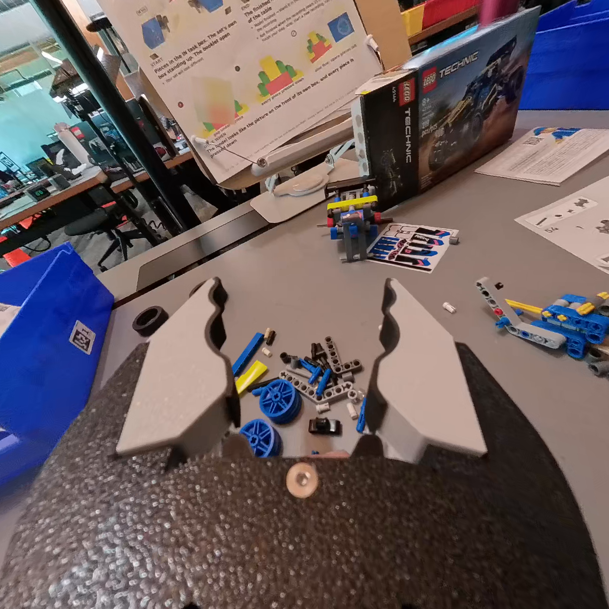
Q1. Tell me if the grey table at (296,296) is beyond 70 centimeters from the camera.
(1) No
(2) Yes
A1. (1) No

Q2. From the camera, how far is the sticker sheet at (412,245)?
(1) 13.8 centimeters
(2) 29.8 centimeters
A2. (2) 29.8 centimeters

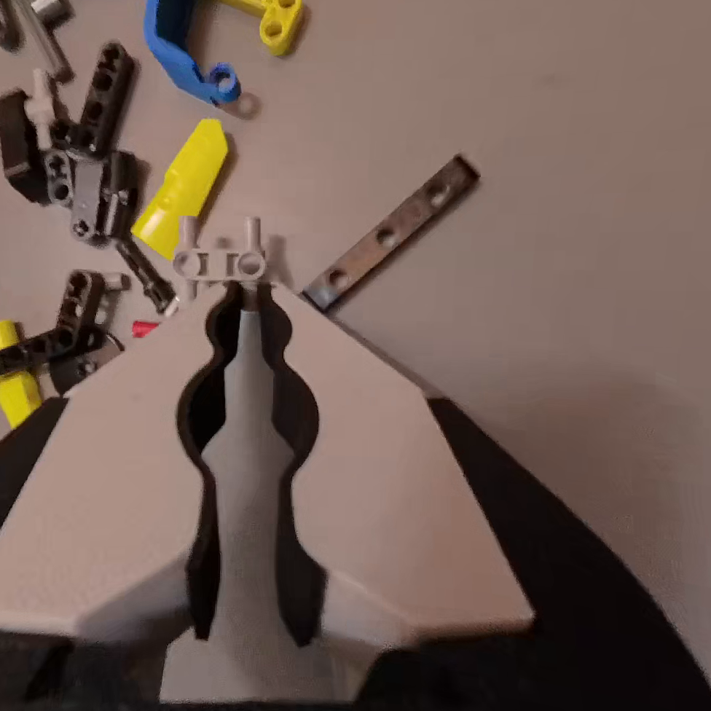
Q3. Tell me if the light grey connector at (225,261) is beyond 10 centimeters from the camera.
(1) No
(2) Yes
A3. (2) Yes

Q4. From the camera, how far is the spot at (205,346)?
(1) 10.6 centimeters
(2) 15.8 centimeters
A4. (1) 10.6 centimeters

